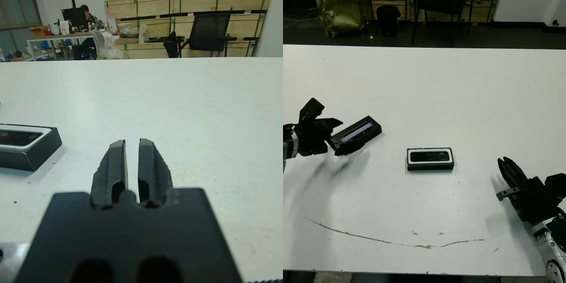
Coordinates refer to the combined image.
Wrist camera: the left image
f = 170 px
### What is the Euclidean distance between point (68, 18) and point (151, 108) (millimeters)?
~3971 millimeters

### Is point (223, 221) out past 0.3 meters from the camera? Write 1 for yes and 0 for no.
0

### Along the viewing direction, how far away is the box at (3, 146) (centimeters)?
15.3 centimeters.

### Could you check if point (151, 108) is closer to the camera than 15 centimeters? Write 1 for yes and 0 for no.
0

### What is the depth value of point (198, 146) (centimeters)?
Roughly 18.4 centimeters from the viewpoint.

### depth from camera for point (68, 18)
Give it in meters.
Around 3.265 meters.

